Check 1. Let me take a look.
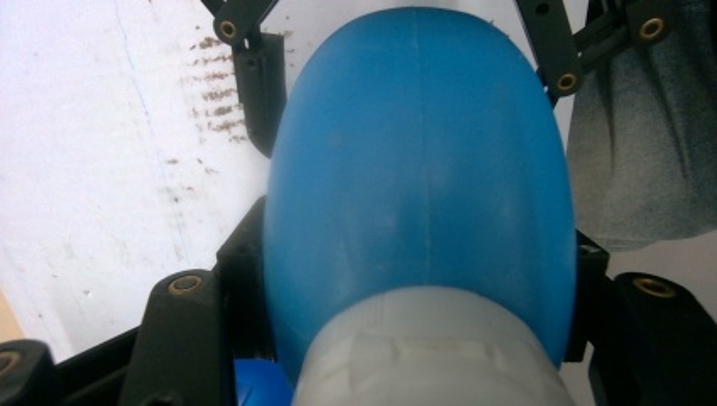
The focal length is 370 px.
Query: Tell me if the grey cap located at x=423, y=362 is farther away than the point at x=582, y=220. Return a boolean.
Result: false
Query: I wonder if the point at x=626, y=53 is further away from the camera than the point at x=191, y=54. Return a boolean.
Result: true
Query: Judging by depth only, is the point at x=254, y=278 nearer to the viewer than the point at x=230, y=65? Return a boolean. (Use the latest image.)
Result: true
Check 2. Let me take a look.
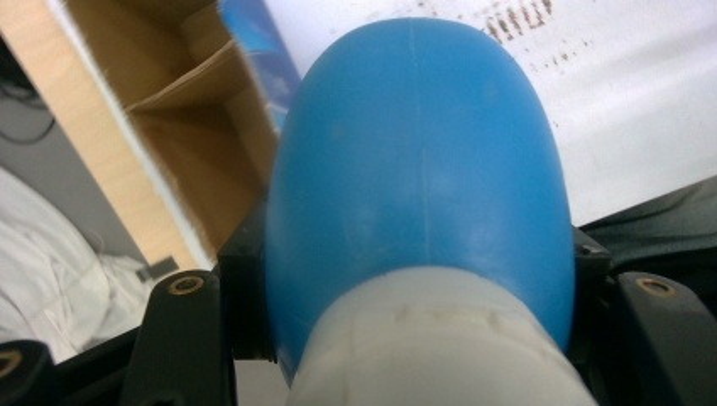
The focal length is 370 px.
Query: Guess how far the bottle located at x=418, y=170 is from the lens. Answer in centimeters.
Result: 7 centimetres
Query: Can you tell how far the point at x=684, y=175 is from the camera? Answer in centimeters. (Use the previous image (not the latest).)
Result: 33 centimetres
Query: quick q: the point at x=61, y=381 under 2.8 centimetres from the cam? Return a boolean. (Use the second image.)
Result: false
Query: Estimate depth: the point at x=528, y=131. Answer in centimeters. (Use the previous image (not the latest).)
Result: 7 centimetres
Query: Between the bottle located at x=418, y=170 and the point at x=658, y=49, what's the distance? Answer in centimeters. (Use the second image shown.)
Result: 44 centimetres
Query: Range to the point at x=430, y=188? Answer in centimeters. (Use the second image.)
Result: 7 centimetres
